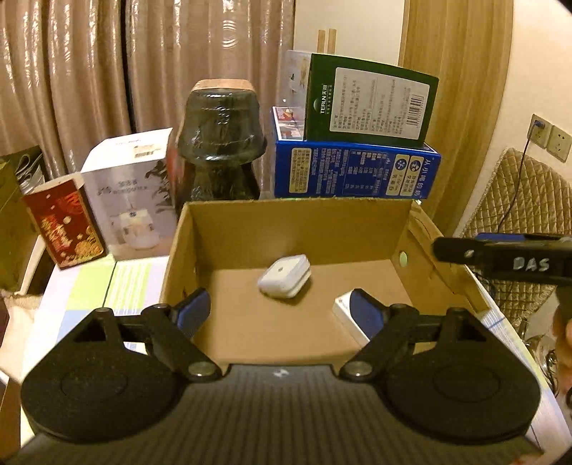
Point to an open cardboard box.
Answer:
(297, 222)

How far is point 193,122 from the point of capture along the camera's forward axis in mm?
304

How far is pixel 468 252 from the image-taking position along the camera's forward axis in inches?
5.41

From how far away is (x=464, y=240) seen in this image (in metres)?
0.14

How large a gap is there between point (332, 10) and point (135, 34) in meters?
0.86

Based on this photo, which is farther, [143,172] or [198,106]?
[143,172]

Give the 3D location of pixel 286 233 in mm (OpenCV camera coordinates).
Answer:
(9, 8, 378)

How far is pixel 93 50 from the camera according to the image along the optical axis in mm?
788

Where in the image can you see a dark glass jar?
(220, 143)

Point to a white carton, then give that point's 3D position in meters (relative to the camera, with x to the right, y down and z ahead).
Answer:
(132, 200), at (-0.215, -0.038, 0.345)

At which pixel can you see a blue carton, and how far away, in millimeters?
[358,172], 390 millimeters

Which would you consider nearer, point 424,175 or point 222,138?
point 222,138

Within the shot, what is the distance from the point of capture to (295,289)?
1.145 feet

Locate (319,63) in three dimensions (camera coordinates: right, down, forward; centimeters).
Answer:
(4.9, -20.8, 29.1)

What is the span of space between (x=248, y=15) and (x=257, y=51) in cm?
19.5

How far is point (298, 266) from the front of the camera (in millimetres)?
361

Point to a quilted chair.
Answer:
[518, 200]

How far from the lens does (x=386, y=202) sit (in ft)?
1.19

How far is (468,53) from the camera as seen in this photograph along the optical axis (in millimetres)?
476

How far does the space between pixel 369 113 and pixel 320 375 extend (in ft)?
1.19

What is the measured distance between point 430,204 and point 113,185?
869 mm

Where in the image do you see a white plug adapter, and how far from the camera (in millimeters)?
(284, 275), 352 millimeters
